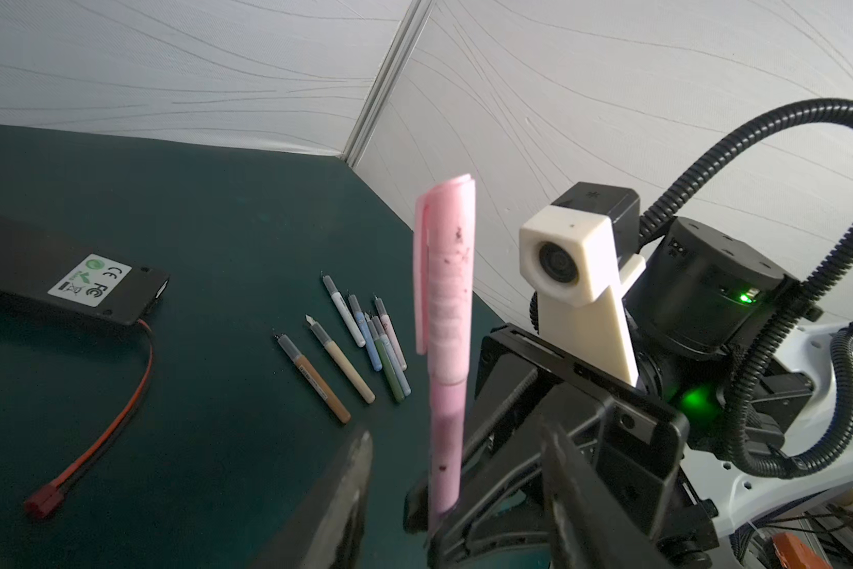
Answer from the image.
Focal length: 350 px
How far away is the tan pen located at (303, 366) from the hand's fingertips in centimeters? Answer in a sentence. The fingertips are 31.8 cm from the tan pen located at (303, 366).
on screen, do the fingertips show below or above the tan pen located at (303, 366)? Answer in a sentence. In the photo, the fingertips are below the tan pen located at (303, 366).
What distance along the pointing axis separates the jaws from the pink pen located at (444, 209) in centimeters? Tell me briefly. 2.2 cm ahead.
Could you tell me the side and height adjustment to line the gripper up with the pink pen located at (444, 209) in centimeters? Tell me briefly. 0.1 cm left and 5.6 cm up in the tool frame.
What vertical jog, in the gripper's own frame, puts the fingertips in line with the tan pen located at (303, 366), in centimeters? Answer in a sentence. The up/down offset of the tan pen located at (303, 366) from the tool axis, in the gripper frame, is 17.8 cm down.
